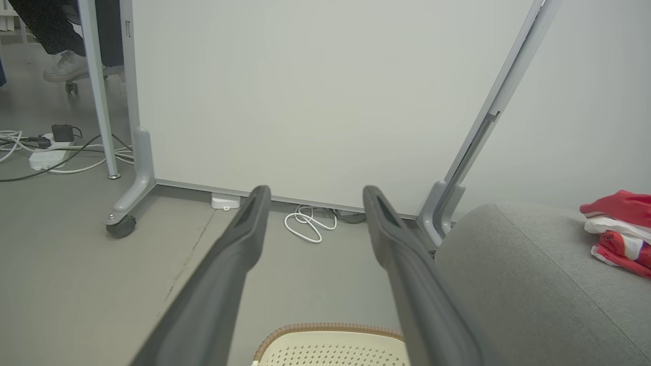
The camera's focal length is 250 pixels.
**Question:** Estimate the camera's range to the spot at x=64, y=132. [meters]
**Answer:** Roughly 0.926 m from the viewpoint.

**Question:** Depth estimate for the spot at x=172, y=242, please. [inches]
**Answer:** 26.5 in, roughly.

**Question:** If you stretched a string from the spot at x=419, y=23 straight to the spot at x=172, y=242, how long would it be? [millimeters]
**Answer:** Roughly 871 mm in a straight line.

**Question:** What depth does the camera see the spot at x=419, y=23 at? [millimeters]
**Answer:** It's about 616 mm away.

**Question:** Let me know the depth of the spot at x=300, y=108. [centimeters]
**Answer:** The camera is 69.9 cm from the spot at x=300, y=108.

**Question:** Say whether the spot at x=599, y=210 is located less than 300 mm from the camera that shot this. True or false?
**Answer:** False

